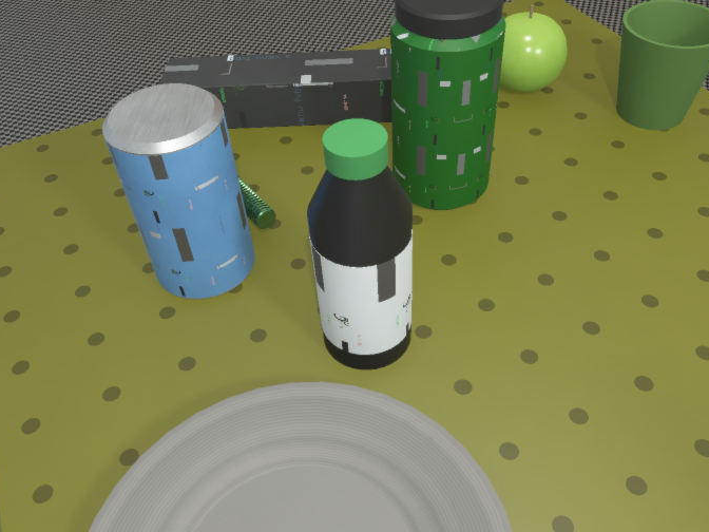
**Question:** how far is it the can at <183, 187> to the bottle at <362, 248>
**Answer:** 11.4 cm

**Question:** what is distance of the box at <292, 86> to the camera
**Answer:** 55.0 cm

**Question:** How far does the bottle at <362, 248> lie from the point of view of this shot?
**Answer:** 33.1 cm

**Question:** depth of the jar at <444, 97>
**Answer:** 42.2 cm

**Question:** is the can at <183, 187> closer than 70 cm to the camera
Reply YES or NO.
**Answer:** YES

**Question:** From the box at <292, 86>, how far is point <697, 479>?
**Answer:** 39.1 cm

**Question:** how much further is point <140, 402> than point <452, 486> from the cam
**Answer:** 5.9 cm

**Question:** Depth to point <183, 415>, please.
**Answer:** 38.8 cm

